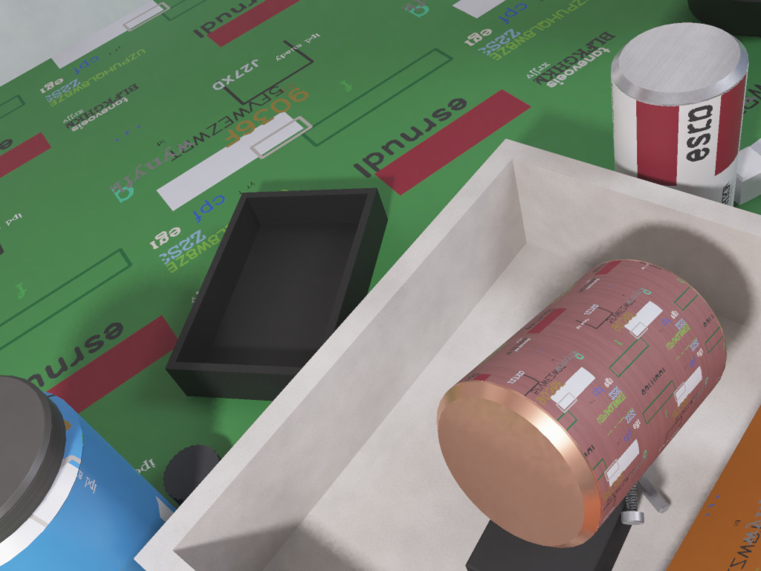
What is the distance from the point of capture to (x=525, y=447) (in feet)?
0.930

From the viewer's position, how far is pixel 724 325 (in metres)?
0.437

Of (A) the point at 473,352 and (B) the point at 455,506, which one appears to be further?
(A) the point at 473,352

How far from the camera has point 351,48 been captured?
71.2 cm

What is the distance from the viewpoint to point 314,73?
70.2 centimetres

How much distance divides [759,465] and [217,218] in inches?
16.43

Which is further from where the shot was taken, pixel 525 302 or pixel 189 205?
pixel 189 205

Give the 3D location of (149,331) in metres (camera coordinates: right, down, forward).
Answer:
(-0.159, 0.031, 0.549)

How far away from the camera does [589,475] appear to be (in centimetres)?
27.2

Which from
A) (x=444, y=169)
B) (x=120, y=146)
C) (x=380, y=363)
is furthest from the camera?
(x=120, y=146)

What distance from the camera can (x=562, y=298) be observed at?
1.102 ft

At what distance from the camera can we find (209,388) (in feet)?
1.606

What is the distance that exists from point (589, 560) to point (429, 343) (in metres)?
0.160

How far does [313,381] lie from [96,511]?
0.370 ft

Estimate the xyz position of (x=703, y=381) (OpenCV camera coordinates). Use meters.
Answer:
(0.130, 0.039, 0.322)

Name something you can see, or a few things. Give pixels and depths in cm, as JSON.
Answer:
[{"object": "can", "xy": [581, 401], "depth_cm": 28.0}]

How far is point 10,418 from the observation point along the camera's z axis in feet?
1.087

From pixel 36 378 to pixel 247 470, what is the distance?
248 mm
